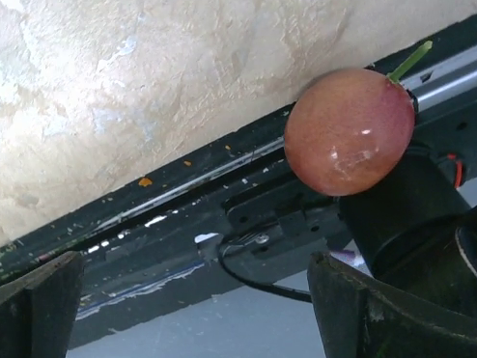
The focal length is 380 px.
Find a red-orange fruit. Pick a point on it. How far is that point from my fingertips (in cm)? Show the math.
Where the fingertips would meet: pixel (195, 260), depth ~ 15.0 cm
Red-orange fruit: pixel (350, 125), depth ~ 16.9 cm
Ahead = object depth - fingertip depth = 16.9 - 15.0 = 1.9 cm
Right of the fingertips ~ 6.9 cm
Down from the fingertips ~ -5.8 cm
Straight-line distance = sqrt(ahead**2 + right**2 + down**2) = sqrt(1.9**2 + 6.9**2 + (-5.8)**2) = 9.2 cm
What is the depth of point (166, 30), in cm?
17.3
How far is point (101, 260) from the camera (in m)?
0.287
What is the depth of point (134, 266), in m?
0.296
